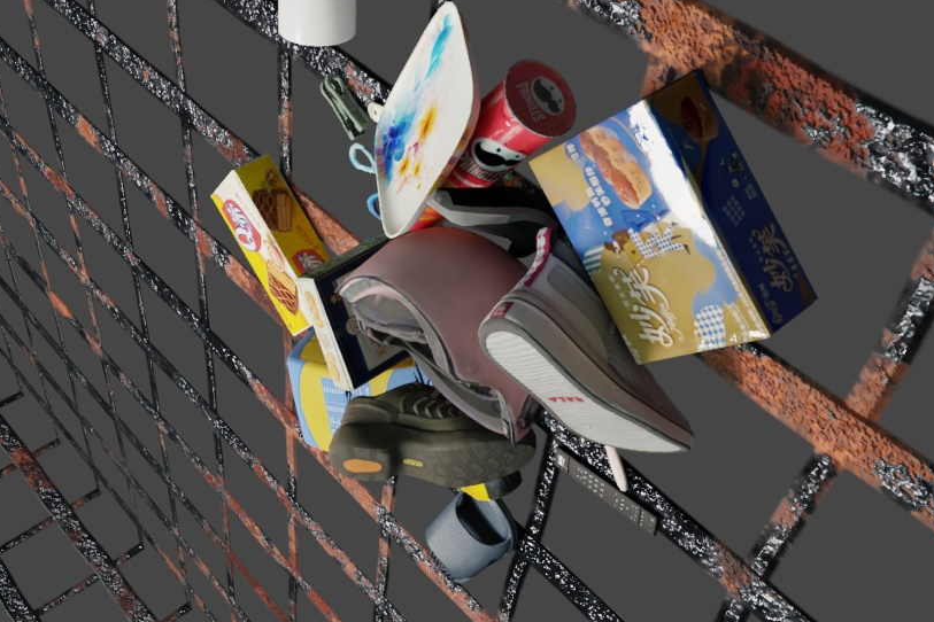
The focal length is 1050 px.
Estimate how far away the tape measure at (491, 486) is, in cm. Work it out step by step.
Edges: (462, 492), (521, 476)
True size across the view ≈ 7.4 cm
Apparent size = √((521 - 462)² + (492 - 476)²) = 61 px
Distance from the camera = focal length · true size / apparent size = 1050 · 7.4 / 61 = 127.4 cm
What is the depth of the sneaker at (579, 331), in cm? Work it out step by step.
Edges: (539, 230), (687, 451)
True size across the view ≈ 24.3 cm
Apparent size = √((687 - 539)² + (451 - 230)²) = 266 px
Distance from the camera = focal length · true size / apparent size = 1050 · 24.3 / 266 = 95.9 cm
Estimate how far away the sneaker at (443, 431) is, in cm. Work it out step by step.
Edges: (334, 431), (536, 447)
True size across the view ≈ 23.9 cm
Apparent size = √((536 - 334)² + (447 - 431)²) = 203 px
Distance from the camera = focal length · true size / apparent size = 1050 · 23.9 / 203 = 123.6 cm
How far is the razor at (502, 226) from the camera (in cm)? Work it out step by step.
Edges: (430, 198), (536, 247)
True size across the view ≈ 10.6 cm
Apparent size = √((536 - 430)² + (247 - 198)²) = 117 px
Distance from the camera = focal length · true size / apparent size = 1050 · 10.6 / 117 = 95.1 cm
